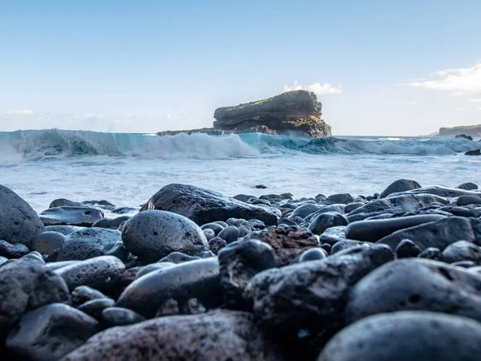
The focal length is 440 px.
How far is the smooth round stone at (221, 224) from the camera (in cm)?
388.7
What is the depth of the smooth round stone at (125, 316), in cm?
145.8
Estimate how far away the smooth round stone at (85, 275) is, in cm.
201.8
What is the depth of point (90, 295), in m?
1.721
